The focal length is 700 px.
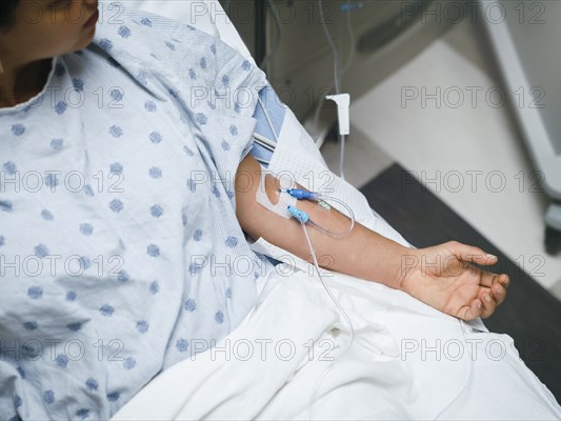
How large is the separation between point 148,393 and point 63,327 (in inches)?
6.1

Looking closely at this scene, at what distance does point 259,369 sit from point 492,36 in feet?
4.78

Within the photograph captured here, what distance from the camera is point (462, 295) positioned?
46.6 inches

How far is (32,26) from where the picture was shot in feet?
3.00

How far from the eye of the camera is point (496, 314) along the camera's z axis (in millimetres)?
1731

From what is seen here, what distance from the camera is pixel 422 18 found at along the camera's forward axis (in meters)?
2.17

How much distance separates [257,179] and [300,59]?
724 millimetres

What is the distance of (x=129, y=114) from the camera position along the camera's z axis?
1097mm

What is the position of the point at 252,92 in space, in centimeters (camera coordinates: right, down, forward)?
(-5, -22, 130)

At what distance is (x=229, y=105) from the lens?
126 cm

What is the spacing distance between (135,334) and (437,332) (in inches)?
19.0

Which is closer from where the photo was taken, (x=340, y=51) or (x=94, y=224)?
(x=94, y=224)

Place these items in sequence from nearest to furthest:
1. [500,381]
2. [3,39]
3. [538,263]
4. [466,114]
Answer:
1. [3,39]
2. [500,381]
3. [538,263]
4. [466,114]

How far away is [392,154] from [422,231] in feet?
0.91

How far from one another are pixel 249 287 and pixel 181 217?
17 centimetres

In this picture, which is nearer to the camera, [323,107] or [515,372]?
[515,372]

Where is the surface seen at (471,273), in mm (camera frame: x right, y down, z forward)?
(328, 108, 1205)

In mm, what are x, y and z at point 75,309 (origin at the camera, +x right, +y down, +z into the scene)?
(-293, 142, 1009)

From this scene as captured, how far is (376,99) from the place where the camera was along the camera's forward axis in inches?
84.9

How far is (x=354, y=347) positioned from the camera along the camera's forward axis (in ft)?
3.67

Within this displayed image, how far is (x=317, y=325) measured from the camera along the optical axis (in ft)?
3.54

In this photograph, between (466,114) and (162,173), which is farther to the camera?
(466,114)

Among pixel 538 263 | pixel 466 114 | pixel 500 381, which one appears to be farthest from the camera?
pixel 466 114
